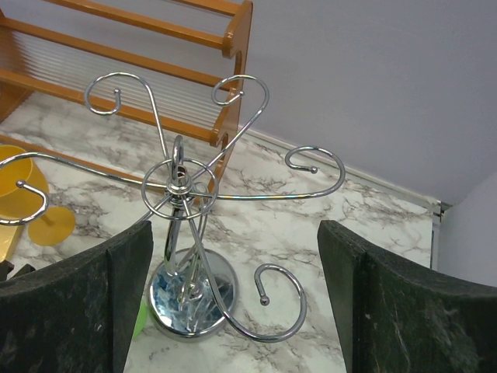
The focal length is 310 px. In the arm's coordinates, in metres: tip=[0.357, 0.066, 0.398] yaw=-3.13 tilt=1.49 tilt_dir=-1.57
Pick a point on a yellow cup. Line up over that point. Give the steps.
Yellow cup: at (19, 203)
Spot straight below the gripper: (213, 342)
Gap right in the picture ≈ -0.268 m
Gap up in the picture ≈ 0.146 m
Picture right, in the arm's axes = (cos(yaw), sin(yaw)) = (cos(-3.13), sin(-3.13)) = (-1.000, -0.012)
Picture up, in the arm's axes = (-sin(yaw), cos(yaw)) = (0.012, -1.000)
Move = gap right × picture right + gap up × picture up = -0.268 × (-1.000, -0.012) + 0.146 × (0.012, -1.000) = (0.270, -0.143) m
Goal = tip + move = (0.357, 0.066) + (0.270, -0.143) = (0.627, -0.077) m
Length of the move = √(0.270² + (-0.143)²) = 0.306 m
Lined up before moving (within 0.02 m)? 0.306 ≥ 0.02, so no
